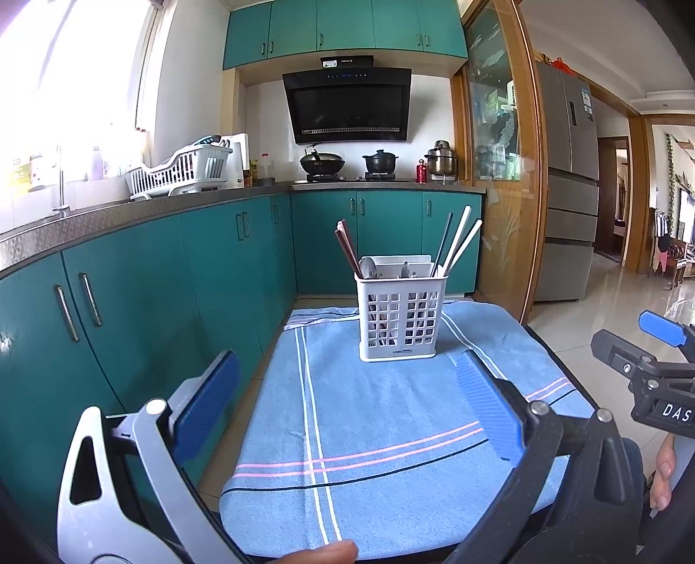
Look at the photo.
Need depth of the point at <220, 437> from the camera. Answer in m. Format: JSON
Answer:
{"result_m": 0.705}
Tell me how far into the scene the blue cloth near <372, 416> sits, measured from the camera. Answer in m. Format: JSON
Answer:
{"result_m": 0.330}
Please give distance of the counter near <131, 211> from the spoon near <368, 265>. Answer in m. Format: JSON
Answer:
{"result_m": 0.478}
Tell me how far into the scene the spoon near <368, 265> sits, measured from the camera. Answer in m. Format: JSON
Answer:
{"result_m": 0.441}
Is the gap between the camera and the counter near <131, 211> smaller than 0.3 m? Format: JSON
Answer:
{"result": false}
